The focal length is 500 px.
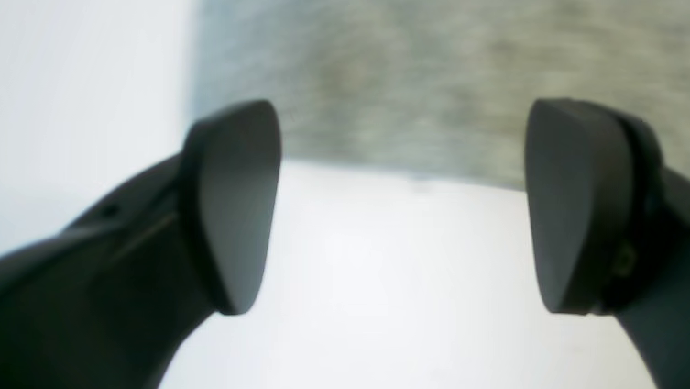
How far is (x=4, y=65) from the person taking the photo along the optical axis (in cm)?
20.1

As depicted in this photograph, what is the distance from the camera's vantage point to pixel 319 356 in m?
0.175

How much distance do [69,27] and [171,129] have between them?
0.057 m

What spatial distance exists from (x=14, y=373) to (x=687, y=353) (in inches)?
3.46

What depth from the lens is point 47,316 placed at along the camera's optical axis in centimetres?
6.7

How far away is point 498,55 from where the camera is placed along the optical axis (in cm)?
17.8

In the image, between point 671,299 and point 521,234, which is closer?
point 671,299

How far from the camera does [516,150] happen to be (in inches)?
6.83

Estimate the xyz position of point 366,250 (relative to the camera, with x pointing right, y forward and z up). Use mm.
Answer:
(8, 177, -19)

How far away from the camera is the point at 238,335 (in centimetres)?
18.0

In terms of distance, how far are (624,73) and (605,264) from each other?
0.418 ft

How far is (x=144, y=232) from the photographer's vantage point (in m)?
0.079

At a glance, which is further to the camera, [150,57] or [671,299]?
[150,57]

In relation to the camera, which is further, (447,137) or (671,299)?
(447,137)

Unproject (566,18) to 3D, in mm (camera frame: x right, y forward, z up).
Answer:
(84, 176, 67)

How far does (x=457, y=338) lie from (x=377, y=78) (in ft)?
0.316

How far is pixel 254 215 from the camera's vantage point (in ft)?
0.340

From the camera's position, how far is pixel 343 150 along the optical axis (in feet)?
0.593

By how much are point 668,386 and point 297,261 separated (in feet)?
0.413

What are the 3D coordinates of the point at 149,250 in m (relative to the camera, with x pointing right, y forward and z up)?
(-0.029, 0.080, -0.008)

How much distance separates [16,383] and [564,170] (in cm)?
8.3
